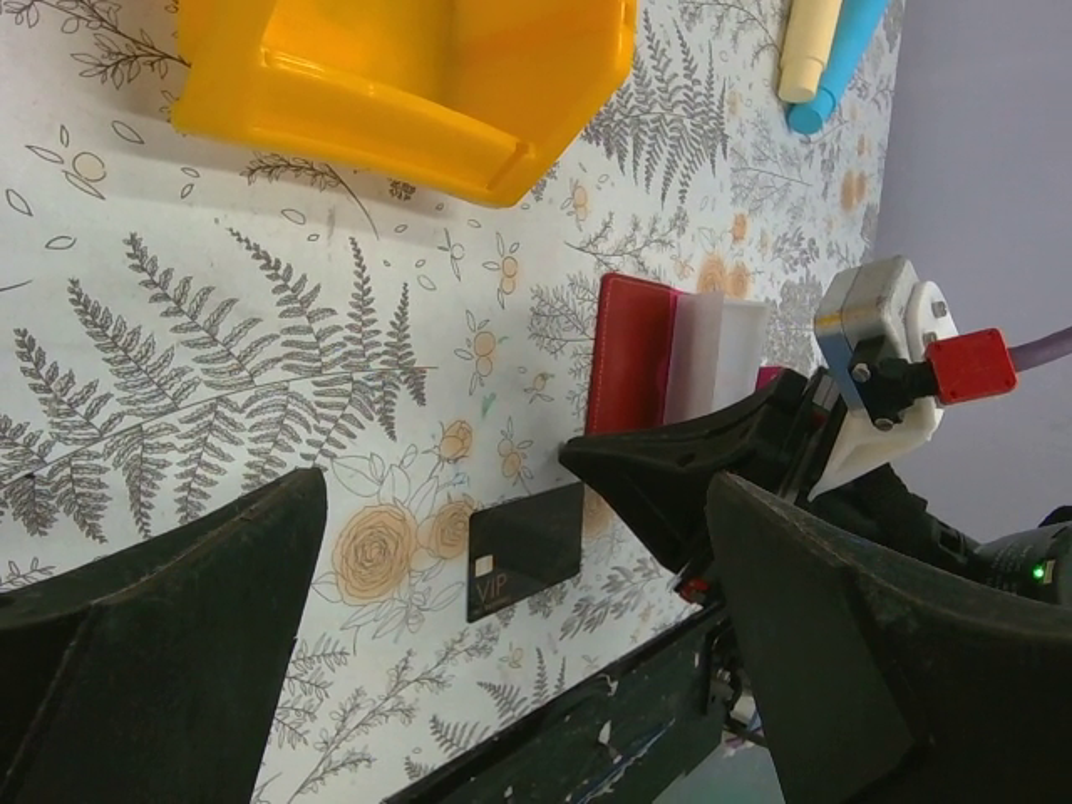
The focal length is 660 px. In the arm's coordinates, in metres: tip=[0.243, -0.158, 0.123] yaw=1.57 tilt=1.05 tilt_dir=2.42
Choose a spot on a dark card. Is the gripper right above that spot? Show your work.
Dark card: at (523, 540)
Where the gripper would land: (272, 426)
Error right in the image ≈ 0.128 m
Error up in the image ≈ -0.075 m
Image right, in the arm's axes = (cos(yaw), sin(yaw)) = (cos(1.57), sin(1.57)) = (0.001, 1.000)
Image up, in the arm's axes = (-sin(yaw), cos(yaw)) = (-1.000, 0.001)
Move = error right × image right + error up × image up = 0.128 × (0.001, 1.000) + (-0.075) × (-1.000, 0.001) = (0.075, 0.128) m
Goal = tip + move = (0.243, -0.158) + (0.075, 0.128) = (0.318, -0.030) m
Length of the move = √(0.075² + 0.128²) = 0.148 m
Lined up (within 0.02 m)? 0.148 ≥ 0.02, so no
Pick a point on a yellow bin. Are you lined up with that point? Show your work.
Yellow bin: at (285, 67)
Where the gripper would land: (272, 426)
Error right in the image ≈ -0.018 m
Error up in the image ≈ 0.098 m
Image right, in the arm's axes = (cos(yaw), sin(yaw)) = (cos(1.57), sin(1.57)) = (0.001, 1.000)
Image up, in the arm's axes = (-sin(yaw), cos(yaw)) = (-1.000, 0.001)
Move = error right × image right + error up × image up = -0.018 × (0.001, 1.000) + 0.098 × (-1.000, 0.001) = (-0.098, -0.018) m
Goal = tip + move = (0.243, -0.158) + (-0.098, -0.018) = (0.145, -0.176) m
Length of the move = √((-0.098)² + (-0.018)²) = 0.100 m
Lined up (within 0.02 m)? 0.100 ≥ 0.02, so no
